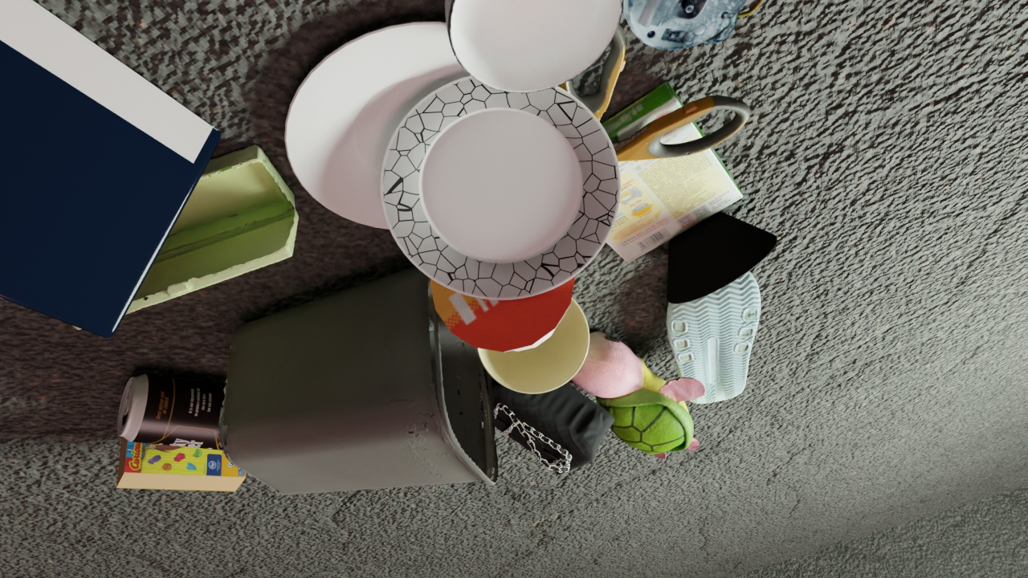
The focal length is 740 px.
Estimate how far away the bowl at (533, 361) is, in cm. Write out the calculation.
Edge pixels: (489, 375), (588, 323)
Real size ≈ 12.1 cm
Size in the image = √((588 − 489)² + (375 − 323)²) = 112 px
Distance from the camera = focal length × real size / size in the image = 740 × 12.1 / 112 = 79.9 cm
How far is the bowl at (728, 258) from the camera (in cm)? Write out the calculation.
Edge pixels: (667, 298), (775, 235)
Real size ≈ 12.7 cm
Size in the image = √((775 − 667)² + (298 − 235)²) = 125 px
Distance from the camera = focal length × real size / size in the image = 740 × 12.7 / 125 = 75.2 cm
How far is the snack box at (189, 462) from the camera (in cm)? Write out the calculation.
Edge pixels: (119, 464), (245, 476)
Real size ≈ 14.5 cm
Size in the image = √((245 − 119)² + (476 − 464)²) = 127 px
Distance from the camera = focal length × real size / size in the image = 740 × 14.5 / 127 = 84.5 cm
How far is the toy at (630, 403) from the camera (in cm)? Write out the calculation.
Edge pixels: (572, 379), (699, 442)
Real size ≈ 18.0 cm
Size in the image = √((699 − 572)² + (442 − 379)²) = 142 px
Distance from the camera = focal length × real size / size in the image = 740 × 18.0 / 142 = 93.8 cm
